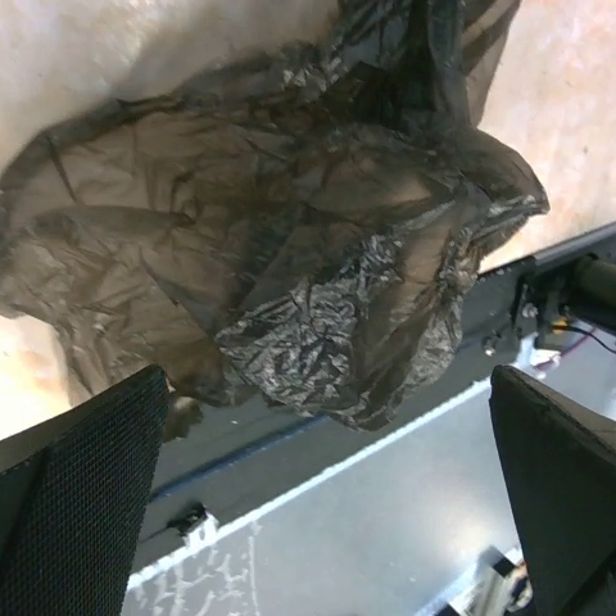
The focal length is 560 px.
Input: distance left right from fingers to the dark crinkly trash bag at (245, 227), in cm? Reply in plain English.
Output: About 2.6 centimetres left, I think.
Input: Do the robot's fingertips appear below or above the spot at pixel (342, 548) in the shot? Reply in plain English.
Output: The robot's fingertips appear above the spot at pixel (342, 548) in the shot.
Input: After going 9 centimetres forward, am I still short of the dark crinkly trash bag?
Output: Nope.
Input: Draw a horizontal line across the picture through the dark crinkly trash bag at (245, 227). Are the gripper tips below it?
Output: Yep.
